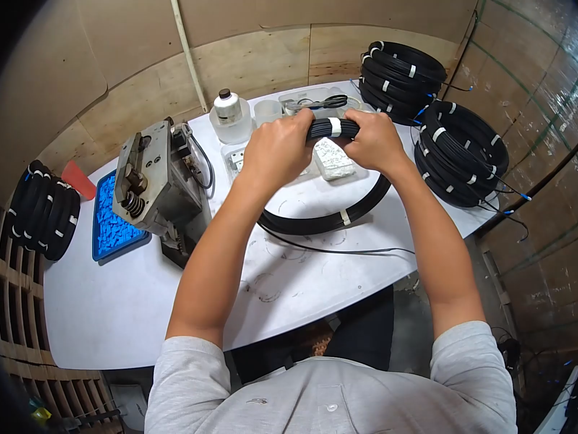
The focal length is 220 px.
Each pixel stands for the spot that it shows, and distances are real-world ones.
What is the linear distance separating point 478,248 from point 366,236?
4.128 ft

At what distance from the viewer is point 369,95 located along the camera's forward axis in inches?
25.58

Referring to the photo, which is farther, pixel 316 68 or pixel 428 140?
pixel 316 68

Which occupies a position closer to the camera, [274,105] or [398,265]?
[398,265]

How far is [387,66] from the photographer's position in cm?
49.4

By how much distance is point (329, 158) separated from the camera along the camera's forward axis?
58.2cm

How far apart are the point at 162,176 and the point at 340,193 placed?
0.416m

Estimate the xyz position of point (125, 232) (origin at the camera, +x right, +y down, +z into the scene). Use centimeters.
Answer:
(-47.0, 4.1, 50.9)

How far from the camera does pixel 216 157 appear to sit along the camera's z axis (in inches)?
25.21

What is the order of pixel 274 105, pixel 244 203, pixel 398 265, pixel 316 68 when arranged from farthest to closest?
pixel 316 68 → pixel 274 105 → pixel 398 265 → pixel 244 203

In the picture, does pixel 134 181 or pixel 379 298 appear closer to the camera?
pixel 134 181

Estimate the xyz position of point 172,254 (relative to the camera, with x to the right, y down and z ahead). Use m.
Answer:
(-0.289, 0.089, 0.488)

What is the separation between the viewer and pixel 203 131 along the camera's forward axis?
668mm

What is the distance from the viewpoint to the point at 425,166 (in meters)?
0.530

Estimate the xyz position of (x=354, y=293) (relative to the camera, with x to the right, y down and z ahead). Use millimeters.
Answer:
(137, 164, 439)

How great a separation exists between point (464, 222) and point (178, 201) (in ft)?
2.443

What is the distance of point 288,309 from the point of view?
43.3cm

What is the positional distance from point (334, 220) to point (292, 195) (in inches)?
4.89

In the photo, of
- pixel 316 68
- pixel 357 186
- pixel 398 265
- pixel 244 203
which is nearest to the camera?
pixel 244 203

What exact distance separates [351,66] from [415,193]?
876 mm

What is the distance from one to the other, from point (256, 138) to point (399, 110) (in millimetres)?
553

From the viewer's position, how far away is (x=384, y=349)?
20.45 inches

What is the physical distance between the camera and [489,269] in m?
1.036
